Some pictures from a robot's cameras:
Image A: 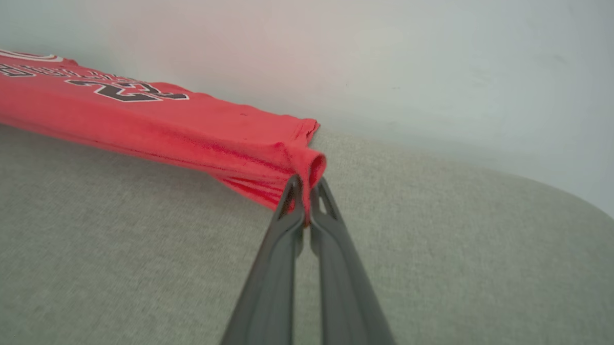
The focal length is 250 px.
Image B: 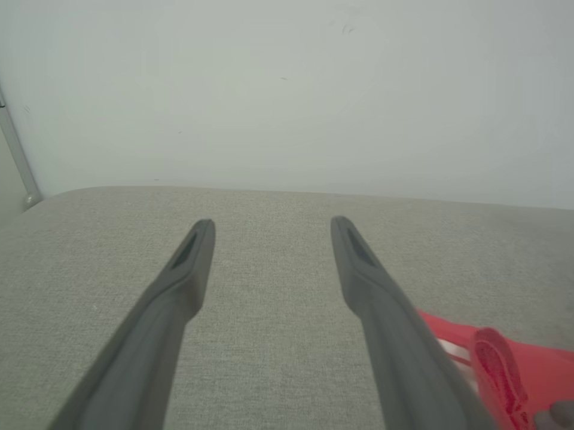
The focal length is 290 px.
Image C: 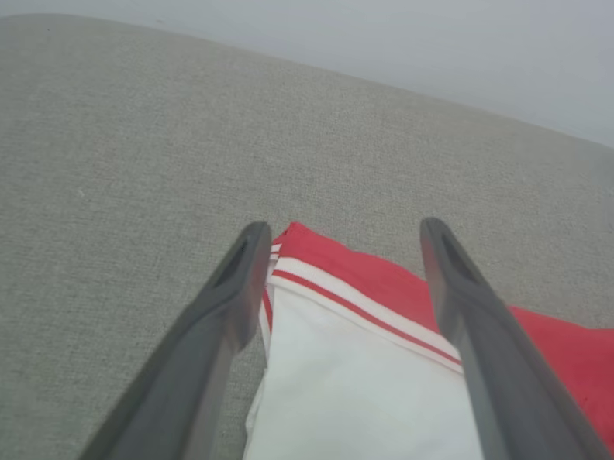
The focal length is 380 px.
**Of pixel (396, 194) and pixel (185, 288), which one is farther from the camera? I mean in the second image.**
Pixel (396, 194) is further.

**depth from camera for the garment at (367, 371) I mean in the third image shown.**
I'd say 20.4 cm.

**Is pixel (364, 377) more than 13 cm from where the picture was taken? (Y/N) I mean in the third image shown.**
Y.

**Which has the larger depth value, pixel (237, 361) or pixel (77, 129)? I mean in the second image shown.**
Pixel (77, 129) is further away.

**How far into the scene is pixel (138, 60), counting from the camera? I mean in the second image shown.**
The camera is 52.7 cm from pixel (138, 60).

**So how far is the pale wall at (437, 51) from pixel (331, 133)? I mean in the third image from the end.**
It comes to 17.7 cm.

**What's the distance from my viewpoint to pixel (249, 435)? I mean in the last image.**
Pixel (249, 435) sits about 18.9 cm away.

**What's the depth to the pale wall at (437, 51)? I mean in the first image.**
About 31.0 cm.

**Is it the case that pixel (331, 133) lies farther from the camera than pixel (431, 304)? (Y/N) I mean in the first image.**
Y.

